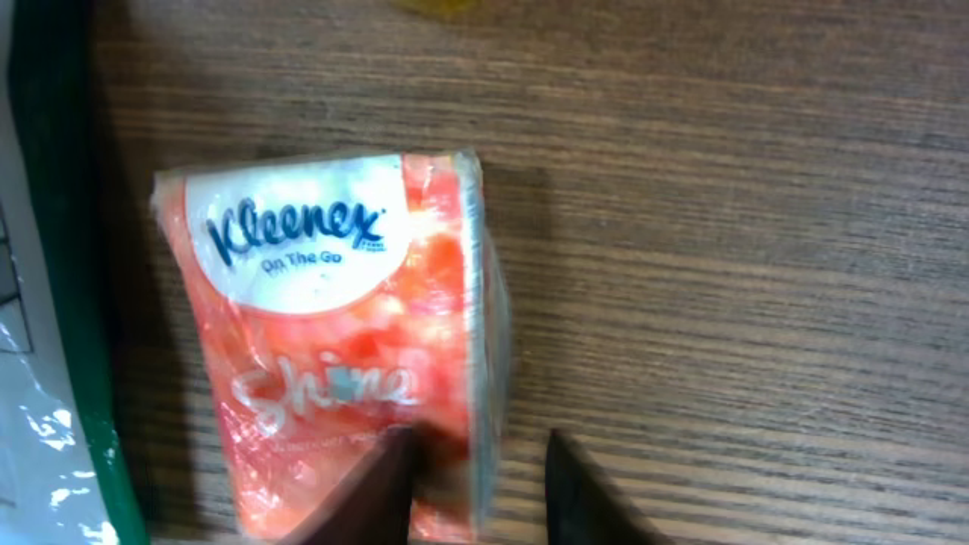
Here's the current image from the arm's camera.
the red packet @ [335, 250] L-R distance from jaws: 2 cm left
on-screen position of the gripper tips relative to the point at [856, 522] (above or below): above
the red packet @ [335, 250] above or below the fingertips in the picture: above
